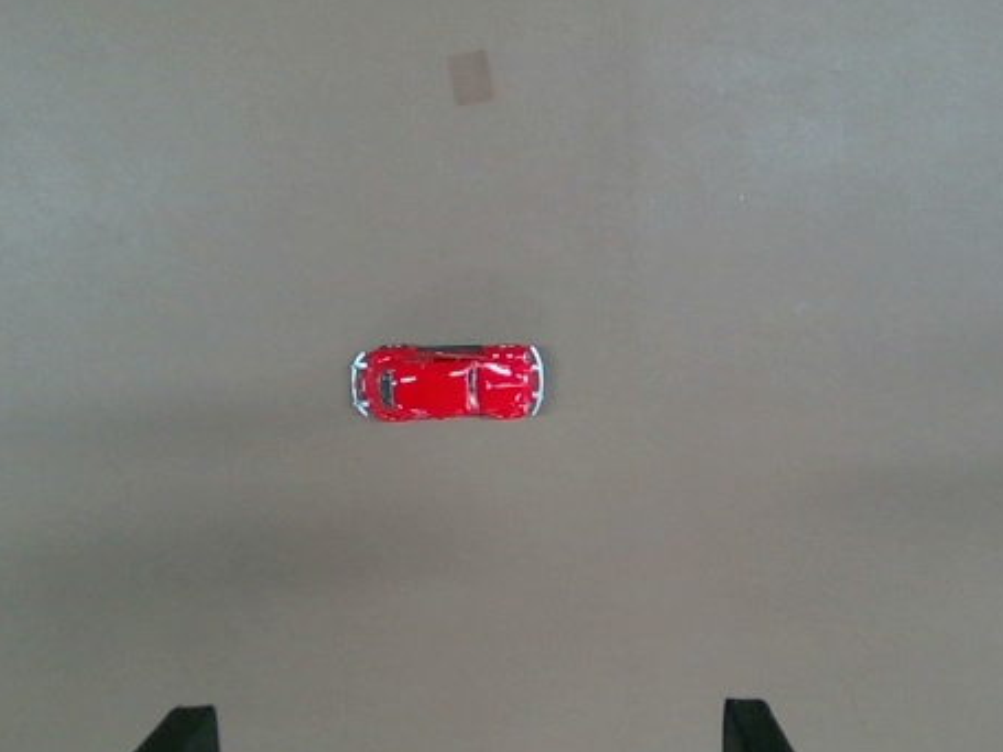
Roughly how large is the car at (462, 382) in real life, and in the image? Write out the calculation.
Real size ≈ 11.8 cm
Opposite edges: (353, 384), (544, 381)
Size in pixels = √((544 - 353)² + (384 - 381)²) = 191 px
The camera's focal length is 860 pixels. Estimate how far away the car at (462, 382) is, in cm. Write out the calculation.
Depth = focal length · real size / size in pixels = 860 · 11.8 / 191 = 53.1 cm
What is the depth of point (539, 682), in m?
0.576
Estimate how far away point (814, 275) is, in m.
0.530
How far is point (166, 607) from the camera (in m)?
0.560
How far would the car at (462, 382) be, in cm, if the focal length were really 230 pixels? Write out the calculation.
Depth = focal length · real size / size in pixels = 230 · 11.8 / 191 = 14.2 cm
